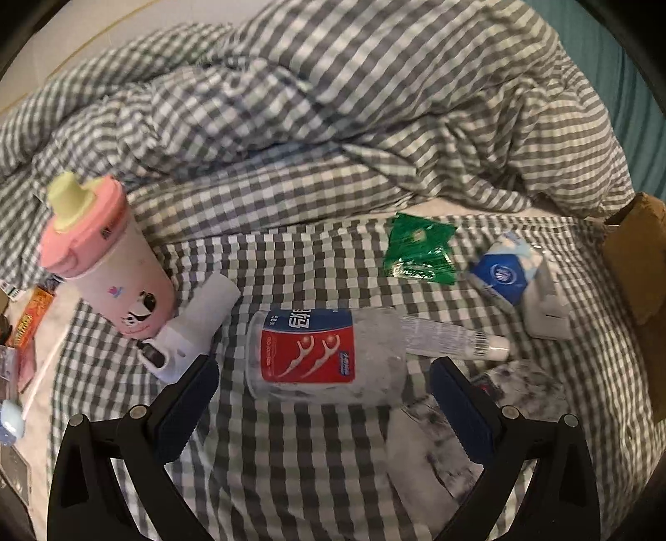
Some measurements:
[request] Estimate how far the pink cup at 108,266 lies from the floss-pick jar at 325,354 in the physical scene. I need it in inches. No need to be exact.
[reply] 6 inches.
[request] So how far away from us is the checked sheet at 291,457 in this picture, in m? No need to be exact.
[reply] 0.14 meters.
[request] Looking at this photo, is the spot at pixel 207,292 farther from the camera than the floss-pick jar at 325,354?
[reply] Yes.
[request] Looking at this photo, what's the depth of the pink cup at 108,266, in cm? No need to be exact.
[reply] 13 centimeters.
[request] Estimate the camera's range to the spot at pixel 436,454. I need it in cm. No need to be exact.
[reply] 9 centimeters.
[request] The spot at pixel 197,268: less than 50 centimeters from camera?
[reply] Yes.
